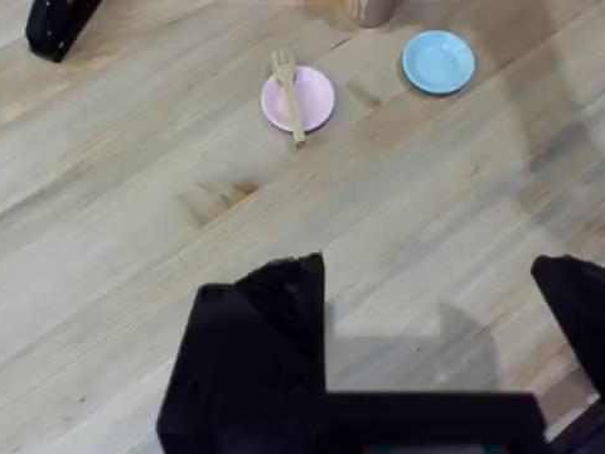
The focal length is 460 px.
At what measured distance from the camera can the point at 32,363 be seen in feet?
1.458

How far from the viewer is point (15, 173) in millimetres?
500

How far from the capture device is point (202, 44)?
1.754ft

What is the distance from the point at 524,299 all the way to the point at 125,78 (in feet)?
1.594

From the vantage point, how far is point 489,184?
471 mm

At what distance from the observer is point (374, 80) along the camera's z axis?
512 millimetres

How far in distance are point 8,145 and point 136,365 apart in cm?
27.8

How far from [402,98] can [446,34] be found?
90 mm

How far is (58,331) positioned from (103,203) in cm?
13.2

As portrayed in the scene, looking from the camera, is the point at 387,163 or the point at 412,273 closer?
the point at 412,273

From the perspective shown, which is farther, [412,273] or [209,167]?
[209,167]

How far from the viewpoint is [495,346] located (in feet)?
1.400

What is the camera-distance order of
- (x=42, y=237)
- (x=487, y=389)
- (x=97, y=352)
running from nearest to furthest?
(x=487, y=389) < (x=97, y=352) < (x=42, y=237)

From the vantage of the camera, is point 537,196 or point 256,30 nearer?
point 537,196

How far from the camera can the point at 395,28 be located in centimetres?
52.9

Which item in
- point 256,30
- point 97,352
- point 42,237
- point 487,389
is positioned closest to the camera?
point 487,389

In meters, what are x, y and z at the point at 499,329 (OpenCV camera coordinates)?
(0.190, 0.099, 0.431)

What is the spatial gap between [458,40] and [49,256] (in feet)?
1.607

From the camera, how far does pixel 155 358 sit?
0.440 meters

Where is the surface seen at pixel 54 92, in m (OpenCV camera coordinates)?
(-0.274, -0.149, 0.525)

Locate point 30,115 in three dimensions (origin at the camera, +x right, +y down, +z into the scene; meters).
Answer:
(-0.296, -0.122, 0.518)

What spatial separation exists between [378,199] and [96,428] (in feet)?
1.125

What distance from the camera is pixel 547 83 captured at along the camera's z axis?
50.0cm
